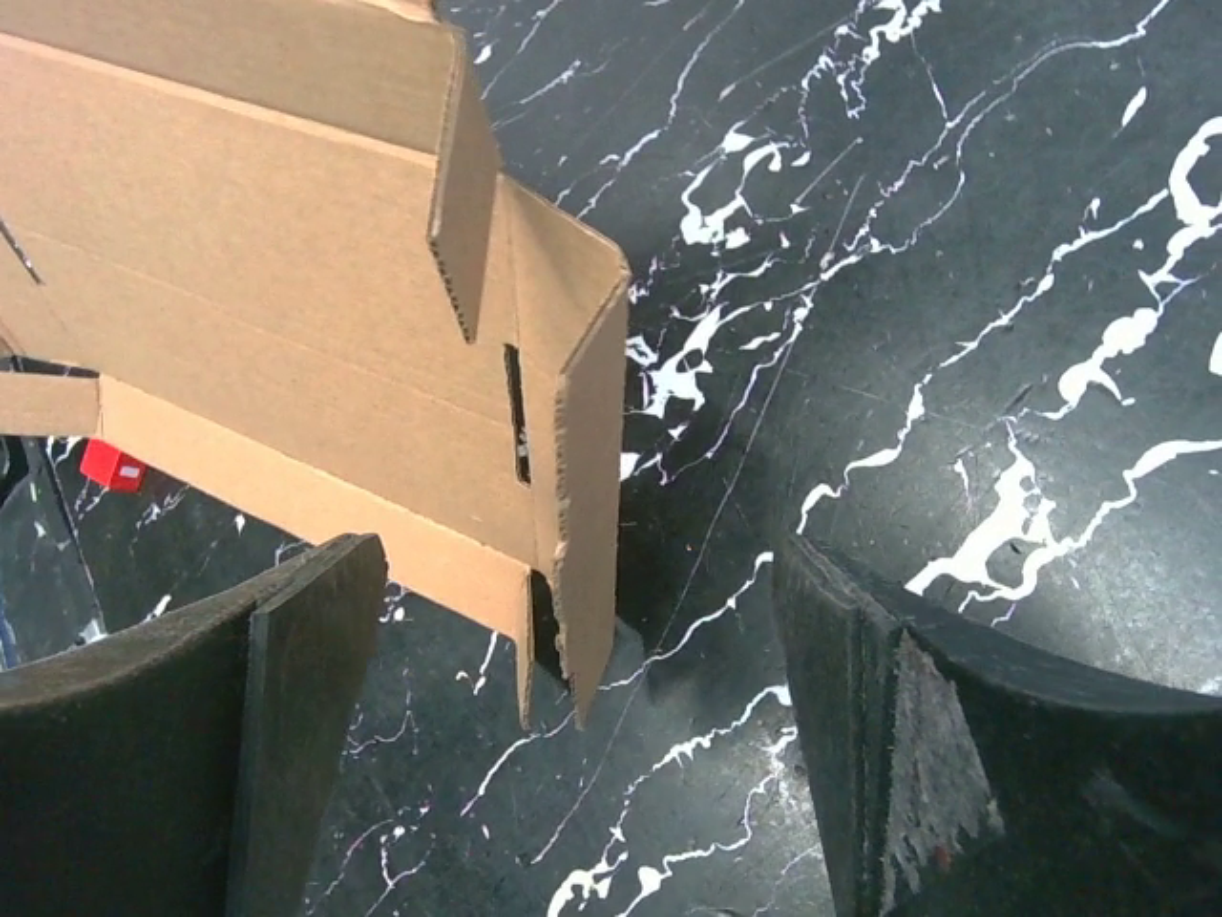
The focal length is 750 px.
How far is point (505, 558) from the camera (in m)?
0.23
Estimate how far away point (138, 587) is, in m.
0.34
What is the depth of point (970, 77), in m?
0.21
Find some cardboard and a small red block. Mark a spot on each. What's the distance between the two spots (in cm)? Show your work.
Cardboard: pixel (333, 323), depth: about 18.9 cm
Small red block: pixel (111, 469), depth: about 34.4 cm
Gap across the image: about 16.5 cm
Depth gap = 34.4 - 18.9 = 15.5 cm
Distance = sqrt(gap across the image^2 + depth gap^2) = sqrt(16.5^2 + 15.5^2) = 22.6 cm
